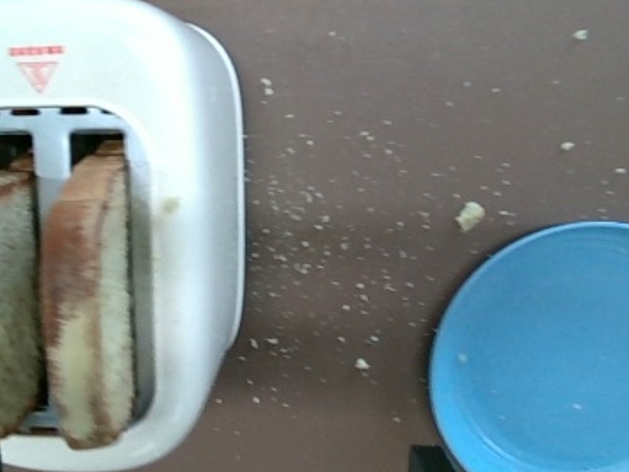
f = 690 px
the point at (96, 464) / the toaster seen at (192, 194) distance: 0.13 m
nearest pick (the toaster seen at (192, 194), the point at (222, 84)): The toaster seen at (192, 194)
the point at (86, 435) depth estimate: 0.25 m
closer one (the point at (315, 400), the point at (96, 464)): The point at (96, 464)
distance the point at (222, 84) to the point at (86, 435): 0.21 m
depth to the point at (528, 114): 0.45 m
